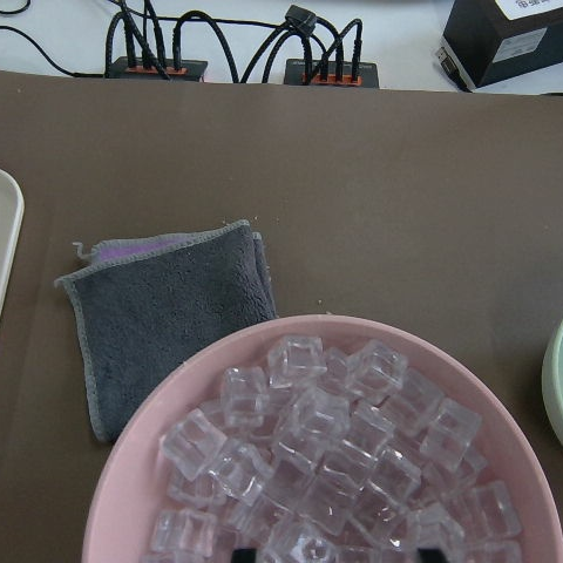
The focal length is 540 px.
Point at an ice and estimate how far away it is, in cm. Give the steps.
Location: (192, 442)
Endpoints: (173, 463), (211, 424)
Size in pixels = √((211 - 173)² + (463 - 424)²) = 54 px
True size ≈ 2.6 cm
Depth = focal length · true size / size in pixels = 540 · 2.6 / 54 = 26.0 cm
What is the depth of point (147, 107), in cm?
42.3
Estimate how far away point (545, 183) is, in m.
0.406
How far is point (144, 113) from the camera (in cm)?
42.1
